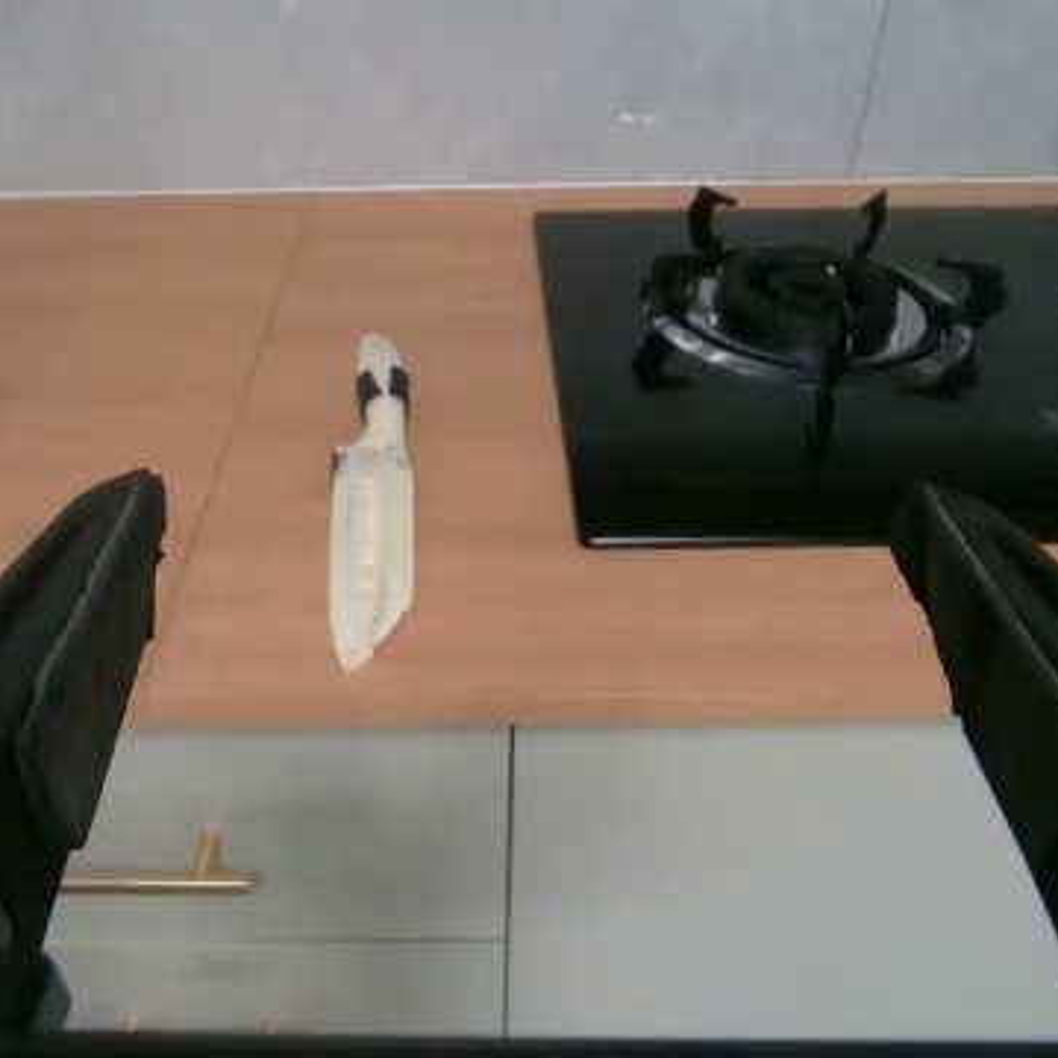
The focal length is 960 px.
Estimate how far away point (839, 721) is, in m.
0.435
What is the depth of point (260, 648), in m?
0.427
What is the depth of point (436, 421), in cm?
56.5
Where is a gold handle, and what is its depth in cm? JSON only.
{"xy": [136, 883], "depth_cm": 48.9}
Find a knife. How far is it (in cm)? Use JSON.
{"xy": [371, 474], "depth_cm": 50.2}
